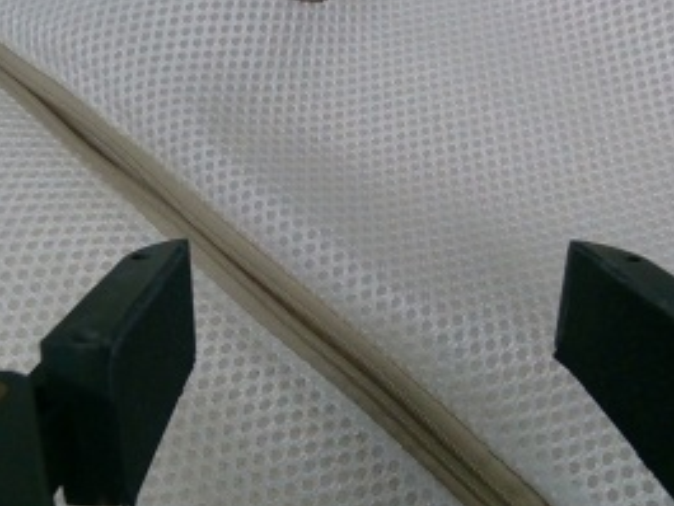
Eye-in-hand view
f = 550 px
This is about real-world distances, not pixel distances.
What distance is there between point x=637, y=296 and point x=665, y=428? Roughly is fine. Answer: 2 cm.
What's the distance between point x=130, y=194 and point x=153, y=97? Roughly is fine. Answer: 3 cm.
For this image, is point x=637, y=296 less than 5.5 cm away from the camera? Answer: No.
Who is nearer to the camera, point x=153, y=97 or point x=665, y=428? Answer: Point x=665, y=428.
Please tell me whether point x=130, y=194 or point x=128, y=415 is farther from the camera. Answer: Point x=130, y=194.
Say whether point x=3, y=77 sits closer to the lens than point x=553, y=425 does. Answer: No.
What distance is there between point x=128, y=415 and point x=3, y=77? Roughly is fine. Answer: 15 cm.
